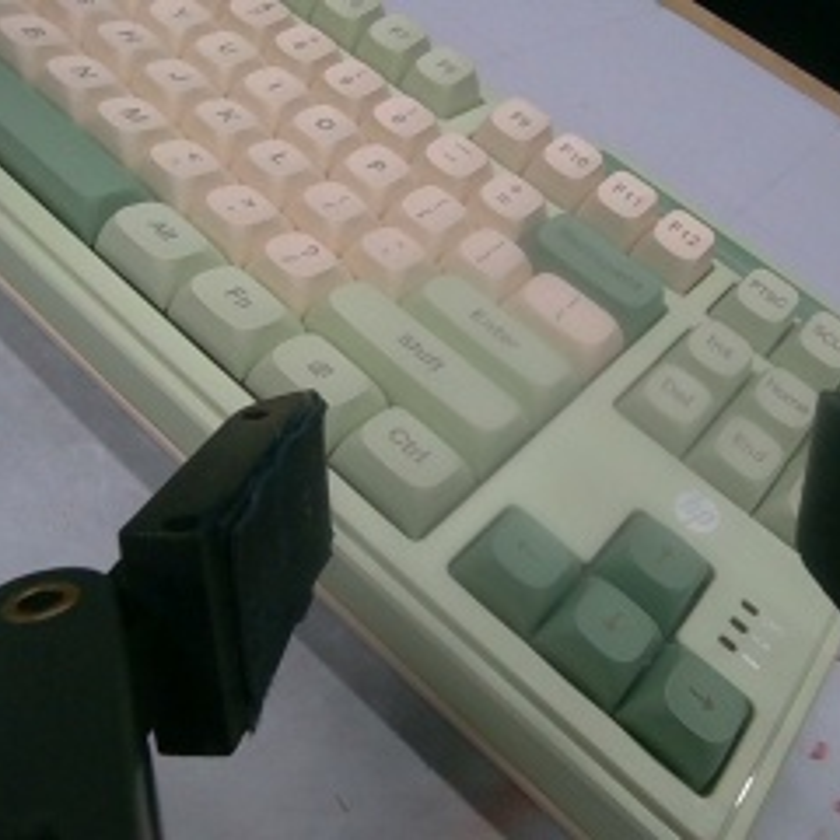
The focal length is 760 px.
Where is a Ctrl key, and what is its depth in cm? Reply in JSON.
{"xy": [397, 463], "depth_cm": 13.9}
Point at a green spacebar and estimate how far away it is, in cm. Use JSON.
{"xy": [50, 155], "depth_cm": 16.1}
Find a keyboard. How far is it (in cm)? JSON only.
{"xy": [243, 180], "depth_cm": 17.9}
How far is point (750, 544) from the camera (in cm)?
15.8
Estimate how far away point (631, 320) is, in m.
0.181
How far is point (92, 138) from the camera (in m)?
0.175
